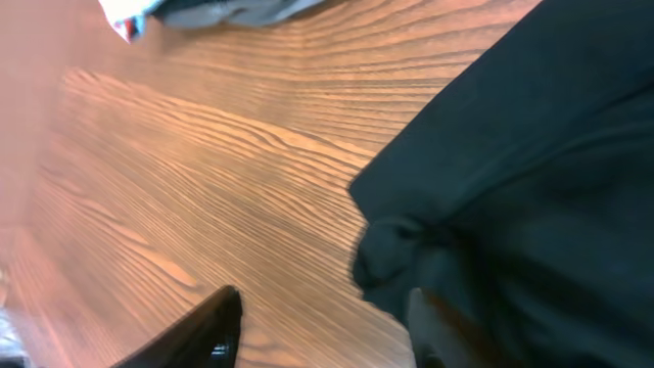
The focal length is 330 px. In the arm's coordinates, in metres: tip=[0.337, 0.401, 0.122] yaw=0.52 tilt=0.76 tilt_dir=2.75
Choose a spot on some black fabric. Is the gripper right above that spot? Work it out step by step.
Black fabric: pixel (503, 195)
Going straight down, the gripper lands at: (414, 272)
Gap right in the picture ~ 0.044 m
Gap up in the picture ~ 0.042 m
Picture right, in the arm's axes = (cos(yaw), sin(yaw)) = (cos(0.52), sin(0.52)) = (0.868, 0.497)
Picture up, in the arm's axes = (-sin(yaw), cos(yaw)) = (-0.497, 0.868)
Move = gap right * picture right + gap up * picture up = 0.044 * (0.868, 0.497) + 0.042 * (-0.497, 0.868) = (0.017, 0.058) m
Target = tip + move = (0.337, 0.401) + (0.017, 0.058) = (0.354, 0.459) m
Distance to move = sqrt(0.017**2 + 0.058**2) = 0.060 m
Lined up (within 0.02 m)? 0.060 >= 0.02, so no
